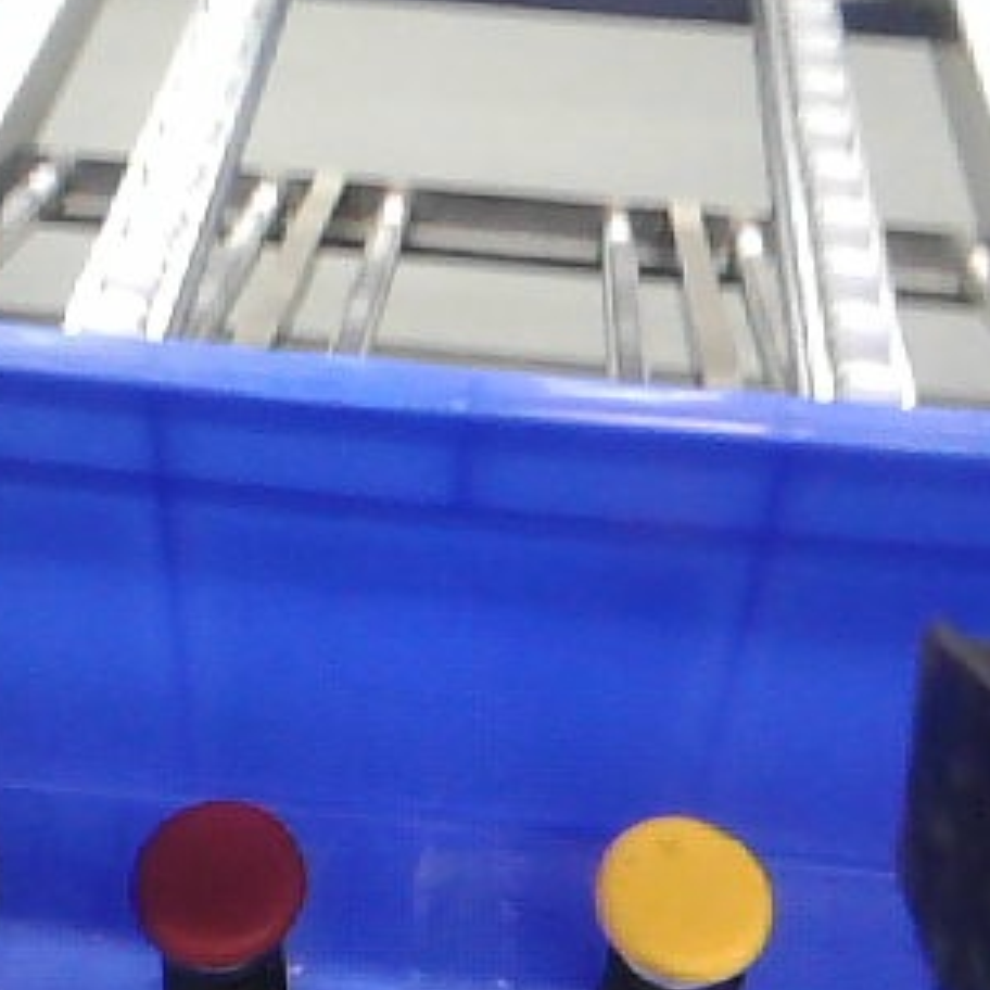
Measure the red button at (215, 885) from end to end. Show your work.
Actual size ≈ 3.7 cm
Endpoints: (135, 885), (304, 885)
Size in the image = 304 - 135 = 169 px
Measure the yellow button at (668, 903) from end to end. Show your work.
Actual size ≈ 3.7 cm
Endpoints: (597, 903), (770, 903)
Size in the image = 770 - 597 = 173 px
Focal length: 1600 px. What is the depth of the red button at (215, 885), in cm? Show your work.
Distance = focal length * actual size / size in the image = 1600 * 3.7 / 169 = 35.0 cm
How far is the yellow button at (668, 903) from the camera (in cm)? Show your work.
Distance = focal length * actual size / size in the image = 1600 * 3.7 / 173 = 34.2 cm
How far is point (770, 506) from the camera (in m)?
0.356
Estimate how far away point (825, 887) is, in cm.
43.7
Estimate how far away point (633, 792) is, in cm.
42.8
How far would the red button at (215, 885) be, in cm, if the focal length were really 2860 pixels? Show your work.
Distance = focal length * actual size / size in the image = 2860 * 3.7 / 169 = 62.6 cm
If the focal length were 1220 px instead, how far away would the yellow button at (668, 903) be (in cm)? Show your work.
Distance = focal length * actual size / size in the image = 1220 * 3.7 / 173 = 26.1 cm
